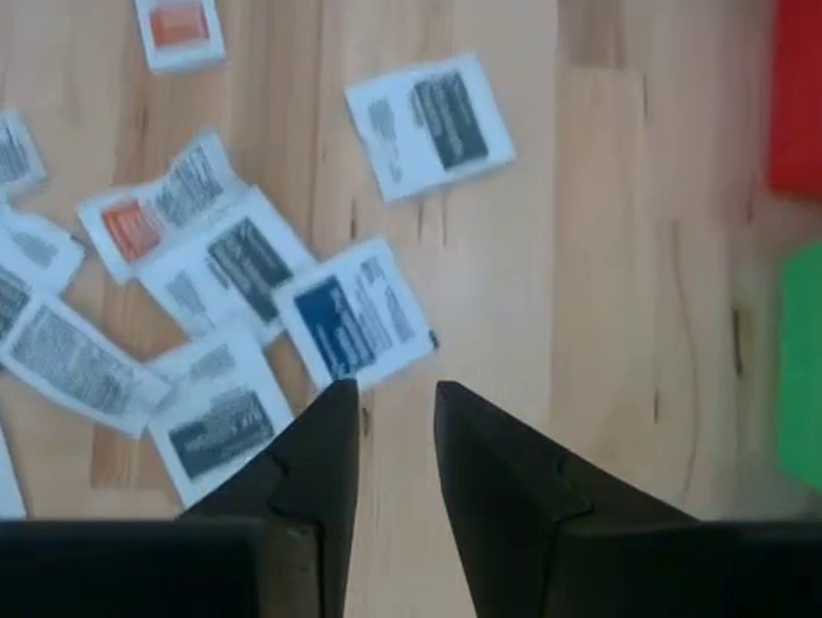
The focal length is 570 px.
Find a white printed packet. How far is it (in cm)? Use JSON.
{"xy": [434, 135], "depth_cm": 22.8}
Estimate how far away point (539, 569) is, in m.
0.062
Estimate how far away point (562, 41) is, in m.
0.236
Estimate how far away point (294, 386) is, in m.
0.218
